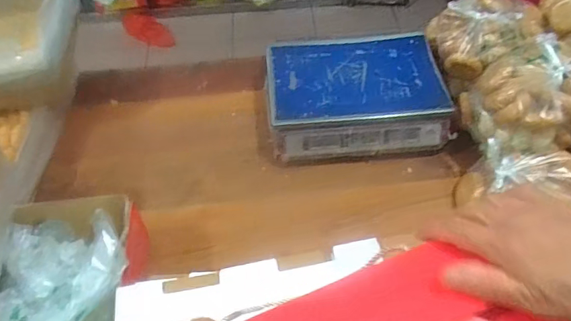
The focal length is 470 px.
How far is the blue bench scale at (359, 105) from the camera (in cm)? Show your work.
Endpoints: (268, 110), (450, 95)
Real size ≈ 36.8 cm
Size in the image = √((450 - 268)² + (110 - 95)²) = 183 px
Depth = focal length · real size / size in the image = 470 · 36.8 / 183 = 94.5 cm
